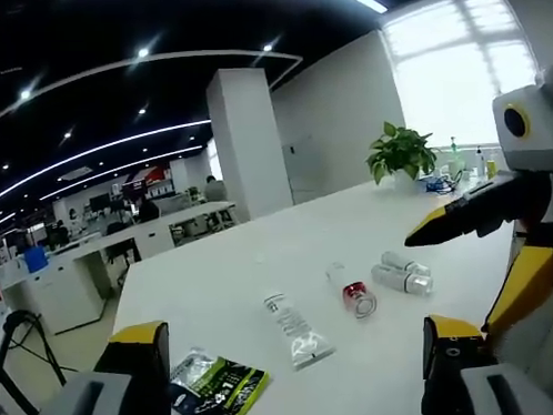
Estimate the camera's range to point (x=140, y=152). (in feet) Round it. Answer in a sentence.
The depth is 17 ft.

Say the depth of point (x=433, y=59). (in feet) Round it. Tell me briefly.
About 6 ft.

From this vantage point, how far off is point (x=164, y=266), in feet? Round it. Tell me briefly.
3 ft from the camera.

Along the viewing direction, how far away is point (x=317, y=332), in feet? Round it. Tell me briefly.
Somewhere near 1 ft.

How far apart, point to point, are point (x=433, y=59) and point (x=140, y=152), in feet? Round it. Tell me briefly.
About 20 ft, straight-line.

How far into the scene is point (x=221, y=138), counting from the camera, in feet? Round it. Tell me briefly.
About 10 ft from the camera.

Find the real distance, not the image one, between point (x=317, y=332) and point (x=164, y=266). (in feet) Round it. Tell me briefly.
approx 2 ft

